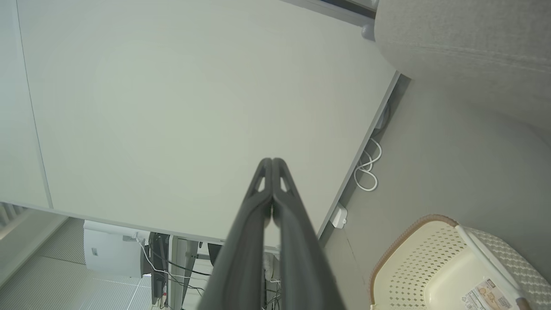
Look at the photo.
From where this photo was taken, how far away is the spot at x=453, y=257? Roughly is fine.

About 44 centimetres.

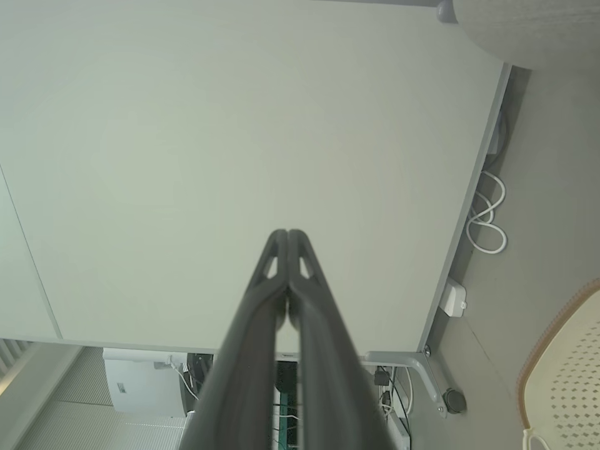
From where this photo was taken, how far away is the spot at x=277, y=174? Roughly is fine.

About 73 centimetres.

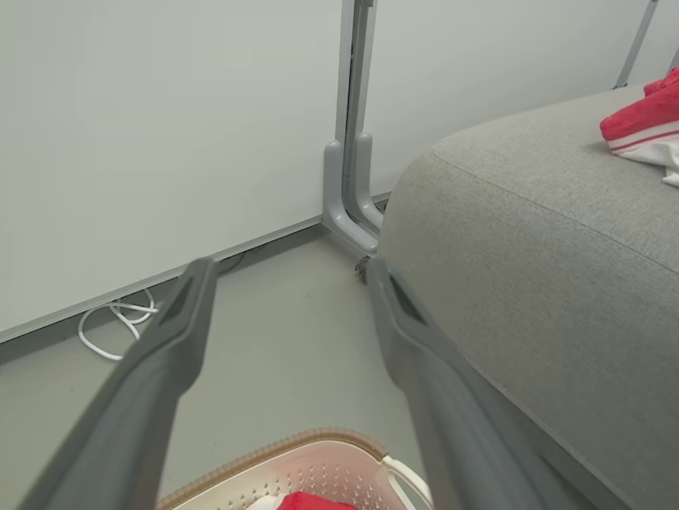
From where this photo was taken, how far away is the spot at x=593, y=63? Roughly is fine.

About 120 centimetres.

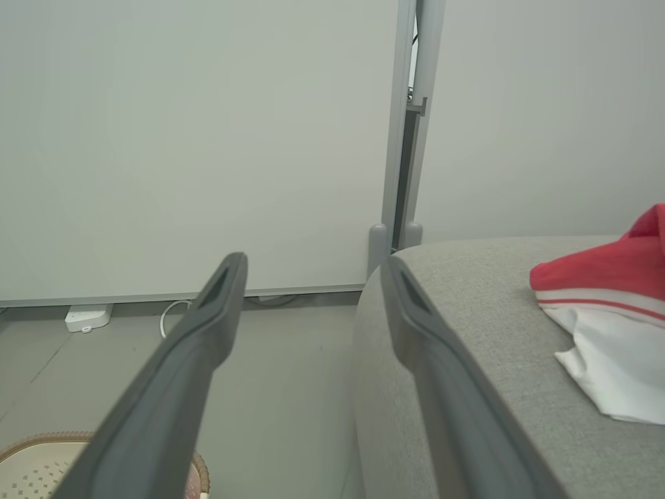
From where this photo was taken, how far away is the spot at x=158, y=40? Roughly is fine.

About 55 centimetres.

